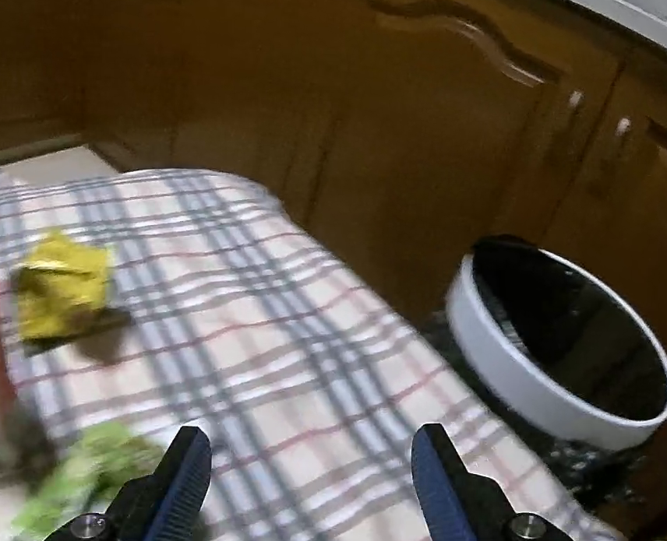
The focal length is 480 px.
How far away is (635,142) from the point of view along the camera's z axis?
51.0cm

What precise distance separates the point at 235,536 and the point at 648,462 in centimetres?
72.2

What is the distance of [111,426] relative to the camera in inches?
7.34

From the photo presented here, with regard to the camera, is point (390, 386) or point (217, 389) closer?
point (217, 389)

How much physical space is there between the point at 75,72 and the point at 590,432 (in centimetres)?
155.5

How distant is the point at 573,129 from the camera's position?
0.557 metres

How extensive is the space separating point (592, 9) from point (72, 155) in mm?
1449

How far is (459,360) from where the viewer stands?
313 mm

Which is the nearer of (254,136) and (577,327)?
(577,327)

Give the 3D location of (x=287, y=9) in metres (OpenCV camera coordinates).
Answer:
(-0.075, -0.469, 0.769)

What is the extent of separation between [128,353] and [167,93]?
0.990m

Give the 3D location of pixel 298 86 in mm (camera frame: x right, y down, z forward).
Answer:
(-58, -330, 814)

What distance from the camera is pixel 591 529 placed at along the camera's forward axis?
20.7 centimetres

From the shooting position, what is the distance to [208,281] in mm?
293

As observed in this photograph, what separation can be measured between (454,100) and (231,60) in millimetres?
481

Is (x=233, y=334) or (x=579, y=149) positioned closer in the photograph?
(x=233, y=334)

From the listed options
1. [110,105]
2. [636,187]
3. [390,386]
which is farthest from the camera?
[110,105]

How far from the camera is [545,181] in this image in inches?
23.88

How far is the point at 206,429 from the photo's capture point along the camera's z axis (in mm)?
211

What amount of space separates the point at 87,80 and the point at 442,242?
1.206m

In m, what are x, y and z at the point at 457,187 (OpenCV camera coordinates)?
(0.185, -0.126, 0.695)

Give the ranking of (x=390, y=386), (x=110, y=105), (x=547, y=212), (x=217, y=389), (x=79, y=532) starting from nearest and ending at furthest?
(x=79, y=532) < (x=217, y=389) < (x=390, y=386) < (x=547, y=212) < (x=110, y=105)

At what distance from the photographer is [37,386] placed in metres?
0.199
